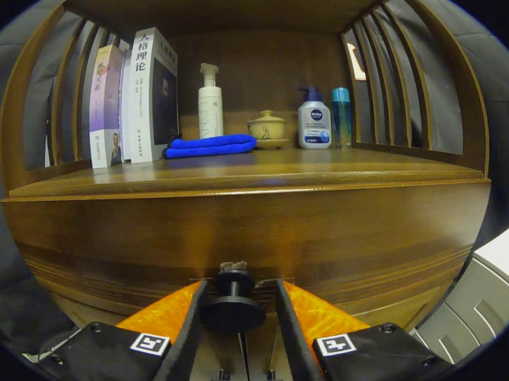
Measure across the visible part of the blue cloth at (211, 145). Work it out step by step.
Real size: about 13.2 cm
Endpoints: (166, 150), (256, 142)
Size in pixels = sqrt((256 - 166)^2 + (150 - 142)^2) = 90 px
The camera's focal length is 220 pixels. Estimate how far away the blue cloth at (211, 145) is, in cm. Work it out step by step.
Depth = focal length * real size / size in pixels = 220 * 13.2 / 90 = 32.3 cm
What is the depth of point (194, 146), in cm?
29.9
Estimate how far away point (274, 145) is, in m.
0.368
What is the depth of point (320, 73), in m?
0.405
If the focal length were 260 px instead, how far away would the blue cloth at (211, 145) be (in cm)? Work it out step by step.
Depth = focal length * real size / size in pixels = 260 * 13.2 / 90 = 38.1 cm
